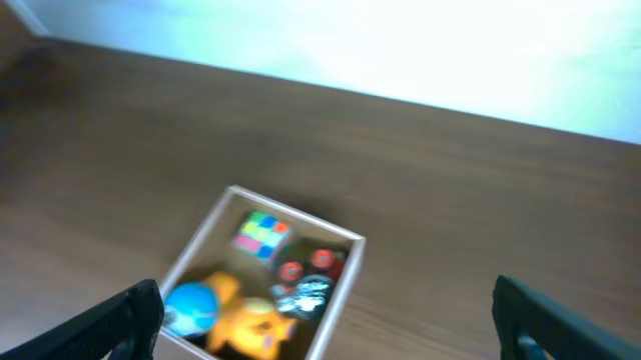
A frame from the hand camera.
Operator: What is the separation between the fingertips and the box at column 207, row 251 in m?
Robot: roughly 0.363 meters
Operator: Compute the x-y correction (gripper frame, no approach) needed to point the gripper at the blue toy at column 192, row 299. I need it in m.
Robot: left by 0.138 meters, down by 0.197 meters
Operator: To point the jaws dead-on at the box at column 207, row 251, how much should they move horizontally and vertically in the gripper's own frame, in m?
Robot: left by 0.145 meters, down by 0.191 meters
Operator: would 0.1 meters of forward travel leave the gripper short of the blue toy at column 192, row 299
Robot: yep
